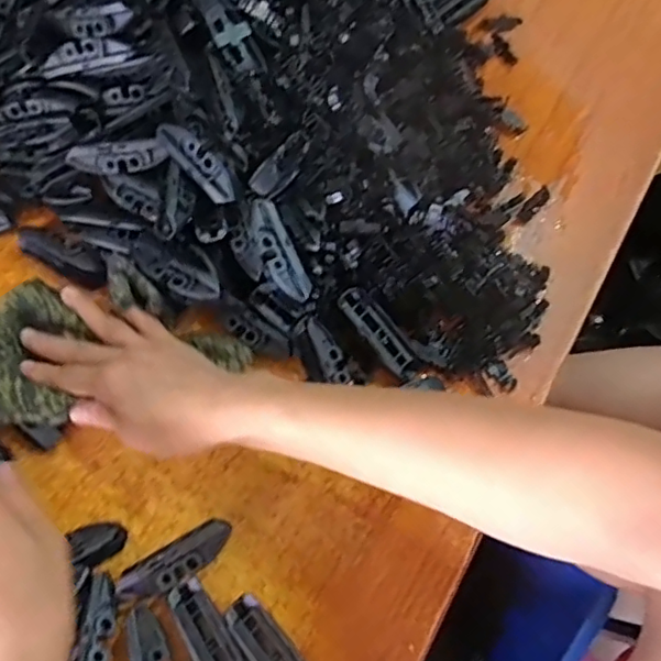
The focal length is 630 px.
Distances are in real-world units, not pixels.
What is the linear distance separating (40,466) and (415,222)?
0.289 metres

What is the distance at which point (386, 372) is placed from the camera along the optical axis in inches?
16.98

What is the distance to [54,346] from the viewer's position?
406 mm

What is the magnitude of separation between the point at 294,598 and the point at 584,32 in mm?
530

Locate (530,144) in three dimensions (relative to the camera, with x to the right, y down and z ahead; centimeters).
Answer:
(16.2, -15.2, 52.0)

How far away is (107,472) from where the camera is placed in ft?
1.295

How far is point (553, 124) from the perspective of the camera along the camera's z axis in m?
0.529

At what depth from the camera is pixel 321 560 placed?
1.269 feet

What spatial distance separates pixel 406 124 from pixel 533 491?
268mm

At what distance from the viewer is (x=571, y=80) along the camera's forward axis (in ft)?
1.805

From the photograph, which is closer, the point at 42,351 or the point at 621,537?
the point at 621,537

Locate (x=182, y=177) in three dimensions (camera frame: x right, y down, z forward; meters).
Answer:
(-0.099, -0.102, 0.414)

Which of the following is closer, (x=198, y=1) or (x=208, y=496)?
(x=208, y=496)

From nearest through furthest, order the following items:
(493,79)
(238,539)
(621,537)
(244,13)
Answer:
1. (621,537)
2. (238,539)
3. (244,13)
4. (493,79)

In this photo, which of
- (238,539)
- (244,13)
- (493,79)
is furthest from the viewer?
(493,79)

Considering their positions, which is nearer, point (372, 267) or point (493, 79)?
point (372, 267)

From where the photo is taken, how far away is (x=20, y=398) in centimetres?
37.8

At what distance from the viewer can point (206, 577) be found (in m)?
0.375

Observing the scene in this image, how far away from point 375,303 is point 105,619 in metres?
0.247

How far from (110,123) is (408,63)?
0.222 metres

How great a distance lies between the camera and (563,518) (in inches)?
11.31

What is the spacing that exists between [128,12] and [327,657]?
0.429m

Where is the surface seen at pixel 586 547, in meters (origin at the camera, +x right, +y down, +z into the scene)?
(0.112, 0.095, 0.286)
